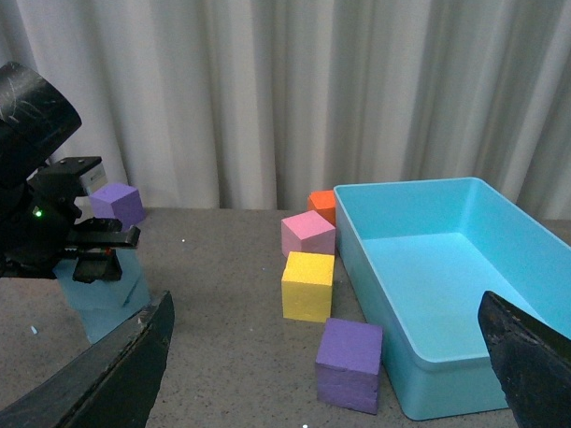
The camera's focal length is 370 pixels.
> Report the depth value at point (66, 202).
32.6 centimetres
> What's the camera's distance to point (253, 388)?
38.5 centimetres
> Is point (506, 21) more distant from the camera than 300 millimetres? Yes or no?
Yes
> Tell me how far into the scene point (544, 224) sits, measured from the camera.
66.5 centimetres
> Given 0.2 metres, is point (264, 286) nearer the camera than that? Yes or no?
No
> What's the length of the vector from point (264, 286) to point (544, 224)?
52.5 centimetres
